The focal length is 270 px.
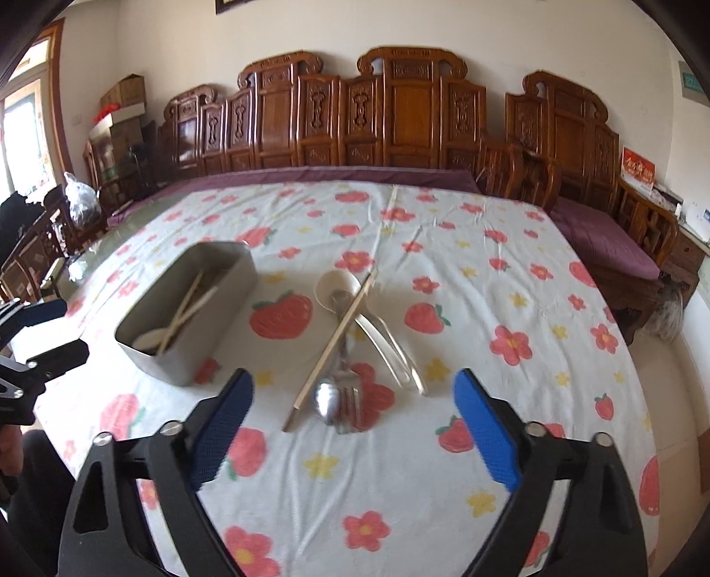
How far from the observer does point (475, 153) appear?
3.405 ft

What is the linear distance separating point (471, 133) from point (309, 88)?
825mm

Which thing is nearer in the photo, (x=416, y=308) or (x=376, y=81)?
(x=416, y=308)

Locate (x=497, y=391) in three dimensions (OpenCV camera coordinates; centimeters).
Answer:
(14.1, 9.0, 23.0)

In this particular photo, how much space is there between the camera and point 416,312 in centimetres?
31.6

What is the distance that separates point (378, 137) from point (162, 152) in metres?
1.565

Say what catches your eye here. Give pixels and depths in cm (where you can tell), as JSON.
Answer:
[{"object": "chopstick", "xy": [331, 346], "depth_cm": 26.5}, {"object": "grey metal box", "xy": [226, 275]}, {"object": "metal spoon", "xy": [326, 402], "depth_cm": 22.4}, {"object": "white ceramic spoon", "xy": [331, 286], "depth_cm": 33.6}, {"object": "carved wooden bench", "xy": [400, 120], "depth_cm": 106.0}, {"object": "fork", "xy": [351, 409], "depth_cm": 21.9}]

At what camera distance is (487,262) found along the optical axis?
389 mm

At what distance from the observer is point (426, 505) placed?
16.1cm

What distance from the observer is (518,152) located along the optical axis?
1.906 ft

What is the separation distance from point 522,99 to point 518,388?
1.345 metres

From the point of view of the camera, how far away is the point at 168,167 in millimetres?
1456

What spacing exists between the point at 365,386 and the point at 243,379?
0.168 m

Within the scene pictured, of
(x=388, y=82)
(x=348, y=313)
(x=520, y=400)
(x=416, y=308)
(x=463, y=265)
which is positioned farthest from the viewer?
(x=388, y=82)

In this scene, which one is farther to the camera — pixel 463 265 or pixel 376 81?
pixel 376 81

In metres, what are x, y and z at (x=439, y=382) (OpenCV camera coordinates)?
(0.082, 0.079, 0.245)

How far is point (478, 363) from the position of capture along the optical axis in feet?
0.842

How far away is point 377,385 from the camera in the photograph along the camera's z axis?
0.247m
